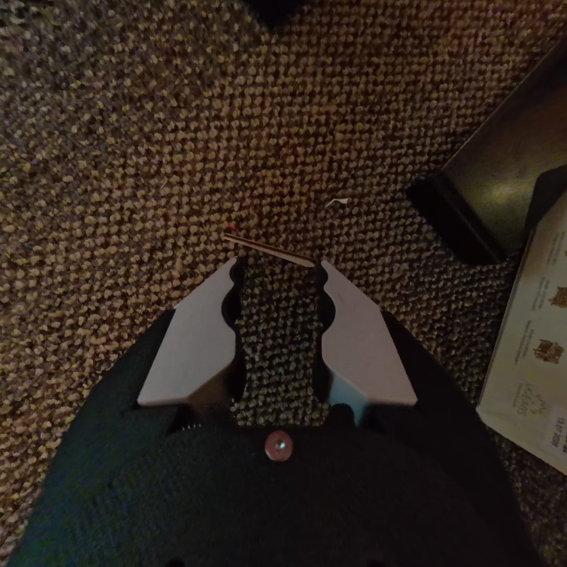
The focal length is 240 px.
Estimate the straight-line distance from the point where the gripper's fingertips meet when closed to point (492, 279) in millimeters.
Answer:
170

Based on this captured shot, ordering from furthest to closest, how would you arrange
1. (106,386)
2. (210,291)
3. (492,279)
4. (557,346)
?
(492,279), (557,346), (210,291), (106,386)

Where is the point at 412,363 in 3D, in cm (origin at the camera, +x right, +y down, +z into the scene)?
(3.9, 2.4, 7.3)

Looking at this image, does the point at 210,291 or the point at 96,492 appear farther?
the point at 210,291

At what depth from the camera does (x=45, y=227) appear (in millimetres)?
132

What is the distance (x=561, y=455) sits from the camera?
140 mm

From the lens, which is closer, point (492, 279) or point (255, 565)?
point (255, 565)

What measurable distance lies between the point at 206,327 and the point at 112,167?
0.121 m

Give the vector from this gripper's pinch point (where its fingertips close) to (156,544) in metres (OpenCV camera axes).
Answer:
(-0.020, 0.056, -0.114)

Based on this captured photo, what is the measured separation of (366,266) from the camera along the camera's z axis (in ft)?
0.556

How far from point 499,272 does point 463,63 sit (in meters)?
0.159

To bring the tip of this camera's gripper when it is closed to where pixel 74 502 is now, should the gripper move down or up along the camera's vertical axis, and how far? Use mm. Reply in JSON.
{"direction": "down", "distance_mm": 56}

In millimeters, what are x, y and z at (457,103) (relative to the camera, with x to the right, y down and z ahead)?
(129, -132, 175)

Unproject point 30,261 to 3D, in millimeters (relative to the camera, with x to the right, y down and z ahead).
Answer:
(-139, -12, 131)

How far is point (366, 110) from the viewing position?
0.536 feet

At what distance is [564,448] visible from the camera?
13.9 centimetres

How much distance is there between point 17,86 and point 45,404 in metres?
0.174

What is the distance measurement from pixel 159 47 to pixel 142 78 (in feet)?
0.068

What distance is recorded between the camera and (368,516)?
0.041 m

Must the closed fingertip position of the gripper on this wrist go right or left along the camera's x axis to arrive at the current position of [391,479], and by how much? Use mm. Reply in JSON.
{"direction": "right", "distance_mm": 21}

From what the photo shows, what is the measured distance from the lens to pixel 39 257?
132 millimetres

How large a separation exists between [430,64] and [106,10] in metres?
0.207

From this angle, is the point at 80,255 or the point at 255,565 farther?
the point at 80,255

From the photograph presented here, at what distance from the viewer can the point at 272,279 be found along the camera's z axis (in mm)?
157

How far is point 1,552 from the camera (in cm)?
13.5

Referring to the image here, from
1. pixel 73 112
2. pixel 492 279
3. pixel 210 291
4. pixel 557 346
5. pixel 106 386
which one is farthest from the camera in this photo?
pixel 492 279

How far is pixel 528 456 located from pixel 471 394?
8.3cm
